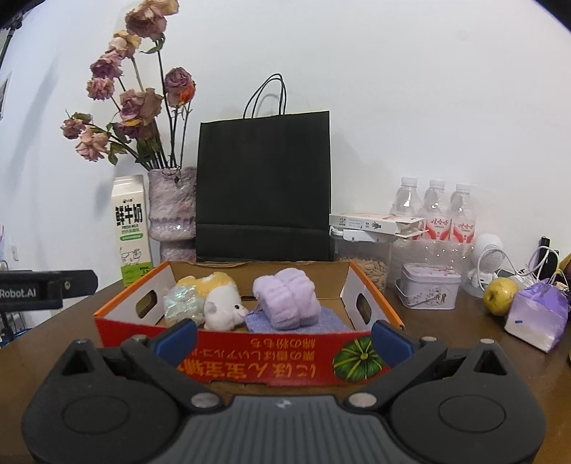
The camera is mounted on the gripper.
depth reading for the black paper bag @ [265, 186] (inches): 18.0
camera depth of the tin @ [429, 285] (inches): 15.6
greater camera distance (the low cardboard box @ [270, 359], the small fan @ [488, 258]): small fan
